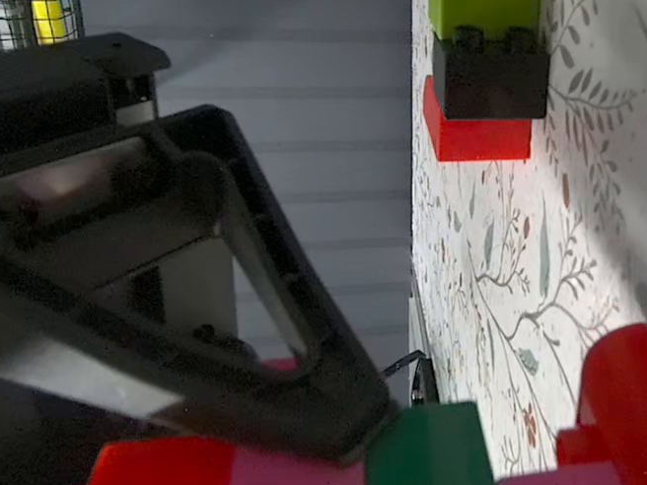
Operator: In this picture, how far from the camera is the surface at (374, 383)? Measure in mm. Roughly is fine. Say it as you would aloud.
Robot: One hundred twenty-three millimetres.
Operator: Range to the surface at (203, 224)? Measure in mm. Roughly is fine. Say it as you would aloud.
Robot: One hundred sixty-three millimetres.
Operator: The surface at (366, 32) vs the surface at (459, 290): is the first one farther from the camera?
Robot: Yes.
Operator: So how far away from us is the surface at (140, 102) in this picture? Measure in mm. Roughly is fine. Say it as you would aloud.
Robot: One hundred seventy-one millimetres.
